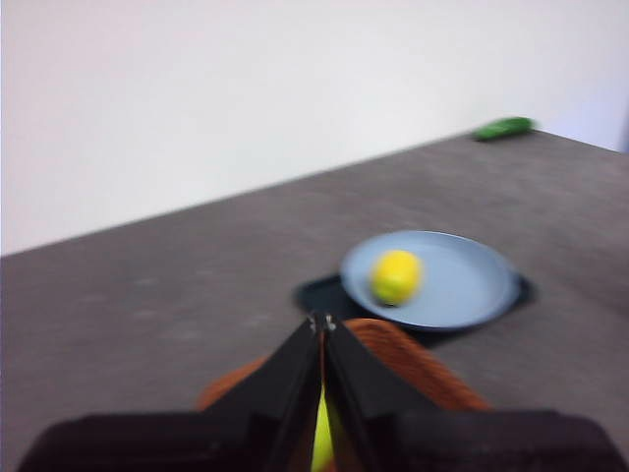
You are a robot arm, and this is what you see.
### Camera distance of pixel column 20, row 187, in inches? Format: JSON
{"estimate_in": 26.7}

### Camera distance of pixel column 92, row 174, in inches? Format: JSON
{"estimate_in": 28.4}

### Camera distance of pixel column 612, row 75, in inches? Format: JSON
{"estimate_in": 50.2}

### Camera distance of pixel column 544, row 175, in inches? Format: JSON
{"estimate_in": 34.8}

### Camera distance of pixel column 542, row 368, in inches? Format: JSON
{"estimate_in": 18.1}

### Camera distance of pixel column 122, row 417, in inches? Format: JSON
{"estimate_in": 2.2}

